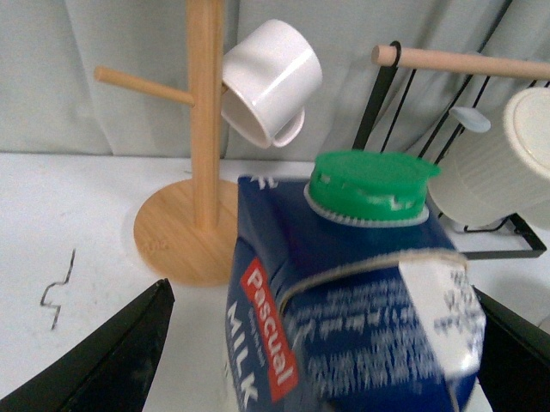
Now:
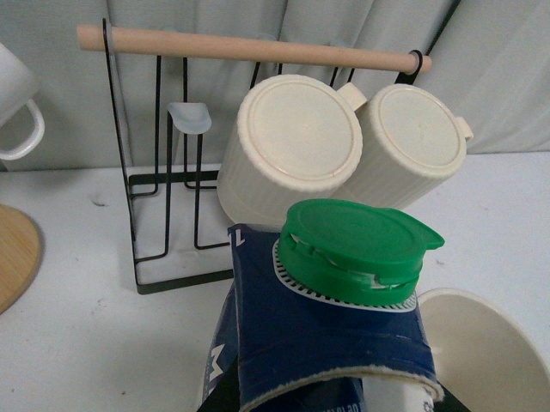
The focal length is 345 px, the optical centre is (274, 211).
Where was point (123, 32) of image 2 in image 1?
[409, 50]
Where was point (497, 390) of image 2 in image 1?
out of view
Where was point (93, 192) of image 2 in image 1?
hidden
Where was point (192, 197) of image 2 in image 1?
hidden
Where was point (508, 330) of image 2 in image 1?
out of view
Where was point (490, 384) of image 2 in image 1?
out of view
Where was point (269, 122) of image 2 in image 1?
[531, 126]
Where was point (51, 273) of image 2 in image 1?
hidden
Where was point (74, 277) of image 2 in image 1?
hidden
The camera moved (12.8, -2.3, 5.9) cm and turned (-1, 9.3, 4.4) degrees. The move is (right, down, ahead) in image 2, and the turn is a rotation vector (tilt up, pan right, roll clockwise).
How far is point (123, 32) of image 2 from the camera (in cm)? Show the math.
Match in image 1: (409, 50)
Lens distortion: small
Without the rotation = (409, 50) rotated by (1, -9.3, -4.4) degrees = (336, 43)
Disparity in x = 336 - 123 = 213 px
Pixels from centre = 336 - 274 = 62 px
Depth = (focal length * move right - pixels from centre * move ahead) / disparity = (345 * 12.8 - 62 * 5.9) / 213 = (4416 - 365.8) / 213 = 4050.2 / 213 = 19.0 cm
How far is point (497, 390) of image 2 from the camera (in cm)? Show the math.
Match in image 1: out of view, so can't triangulate
Estimated depth: about 22.7 cm
